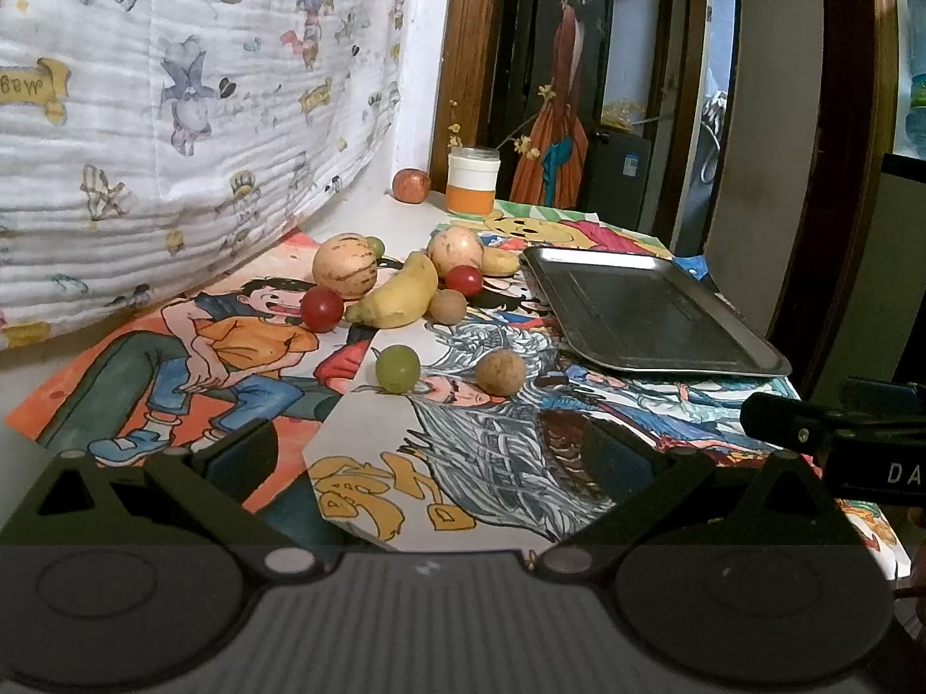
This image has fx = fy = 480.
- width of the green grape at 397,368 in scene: 2.5 centimetres
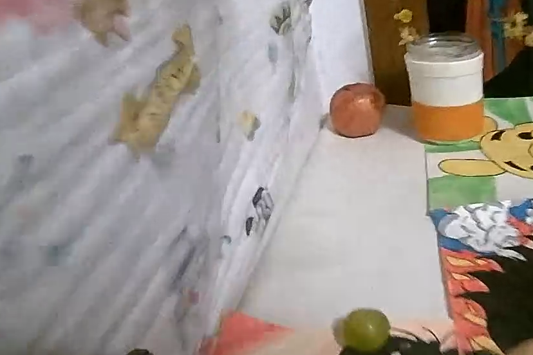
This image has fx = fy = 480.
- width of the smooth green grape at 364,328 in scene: 2.7 centimetres
